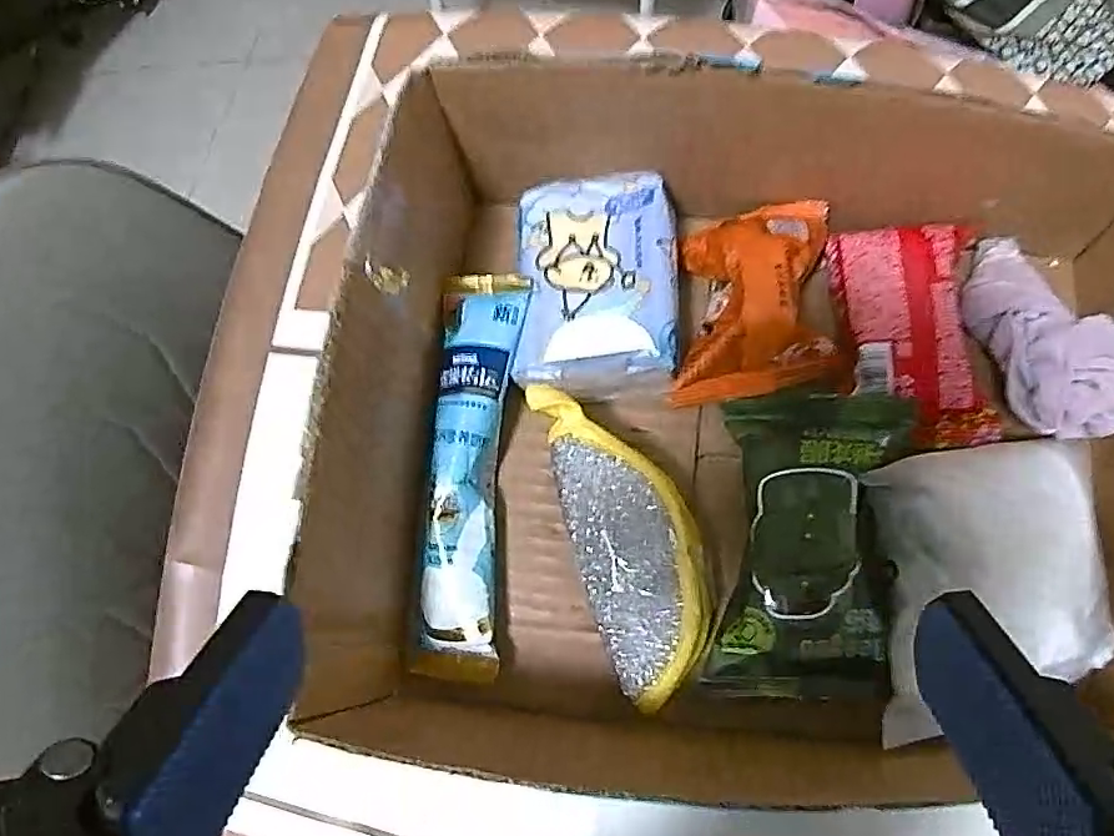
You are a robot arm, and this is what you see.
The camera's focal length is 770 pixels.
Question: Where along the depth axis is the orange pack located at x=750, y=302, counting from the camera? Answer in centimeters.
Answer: 29.0 centimeters from the camera.

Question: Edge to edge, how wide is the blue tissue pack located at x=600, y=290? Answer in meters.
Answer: I'd put it at 0.062 meters.

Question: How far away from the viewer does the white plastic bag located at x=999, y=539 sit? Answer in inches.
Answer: 9.4 inches, roughly.

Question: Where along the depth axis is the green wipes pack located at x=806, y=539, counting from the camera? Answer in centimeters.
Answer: Somewhere near 26.9 centimeters.

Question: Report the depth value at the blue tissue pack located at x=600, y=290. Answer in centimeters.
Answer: 31.1 centimeters, roughly.

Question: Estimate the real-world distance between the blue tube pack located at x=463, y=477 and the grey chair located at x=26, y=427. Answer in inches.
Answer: Looks like 8.7 inches.

